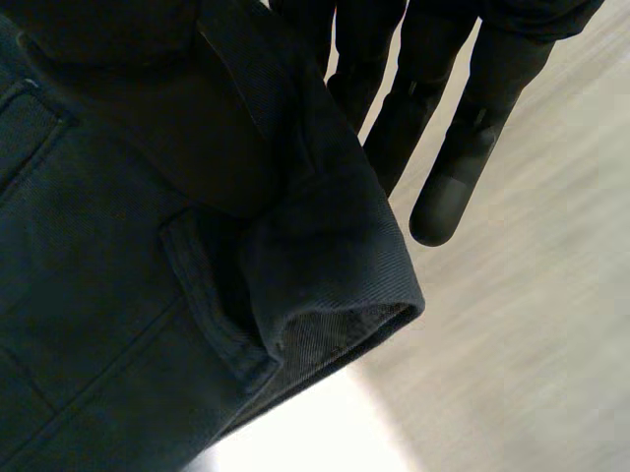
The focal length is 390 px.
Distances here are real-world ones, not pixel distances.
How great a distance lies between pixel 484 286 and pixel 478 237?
0.075 m

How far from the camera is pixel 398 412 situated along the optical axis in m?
0.611

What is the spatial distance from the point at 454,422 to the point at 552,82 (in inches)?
20.95

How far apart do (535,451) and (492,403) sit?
7.6 centimetres

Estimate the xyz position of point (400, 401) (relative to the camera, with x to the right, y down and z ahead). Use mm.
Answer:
(140, 268, 612)

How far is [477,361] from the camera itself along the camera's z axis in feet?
1.876

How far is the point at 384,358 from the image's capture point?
631 mm

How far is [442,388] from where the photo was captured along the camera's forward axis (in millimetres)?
588

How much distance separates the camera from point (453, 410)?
0.577 metres

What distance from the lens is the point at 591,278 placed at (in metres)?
0.524

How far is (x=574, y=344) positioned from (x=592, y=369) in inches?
1.39

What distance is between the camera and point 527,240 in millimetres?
564

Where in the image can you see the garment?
(325, 265)

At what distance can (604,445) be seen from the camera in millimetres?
495

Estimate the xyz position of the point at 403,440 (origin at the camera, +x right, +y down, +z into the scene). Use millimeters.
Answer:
(143, 324, 602)
